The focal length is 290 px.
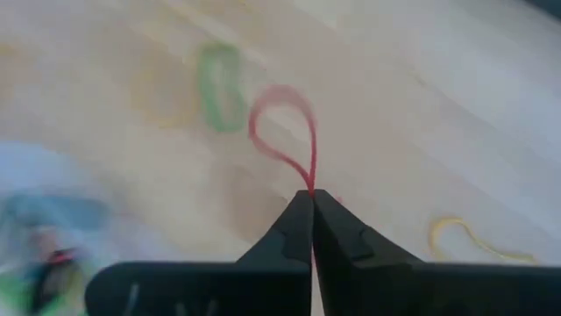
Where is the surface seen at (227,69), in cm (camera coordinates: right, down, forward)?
(-4.4, -7.5, 24.2)

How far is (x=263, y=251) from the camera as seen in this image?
61 millimetres

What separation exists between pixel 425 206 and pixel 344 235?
18.8cm

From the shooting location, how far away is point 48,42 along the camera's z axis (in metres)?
0.26

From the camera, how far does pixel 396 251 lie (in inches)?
2.41

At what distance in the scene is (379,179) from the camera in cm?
22.9

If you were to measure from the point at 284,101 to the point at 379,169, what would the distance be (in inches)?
3.77

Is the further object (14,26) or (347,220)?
(14,26)

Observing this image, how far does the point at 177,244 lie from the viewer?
23.7 cm

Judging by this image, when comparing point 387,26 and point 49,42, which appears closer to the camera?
point 387,26

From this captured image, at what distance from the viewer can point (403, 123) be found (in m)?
0.23

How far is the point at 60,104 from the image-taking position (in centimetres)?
25.1

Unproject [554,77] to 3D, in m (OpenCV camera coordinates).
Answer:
(0.218, -0.063, 0.223)

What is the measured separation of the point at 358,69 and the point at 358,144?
0.06 metres

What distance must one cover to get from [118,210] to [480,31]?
0.34m

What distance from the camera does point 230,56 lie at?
0.24 meters

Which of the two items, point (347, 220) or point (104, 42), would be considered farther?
point (104, 42)
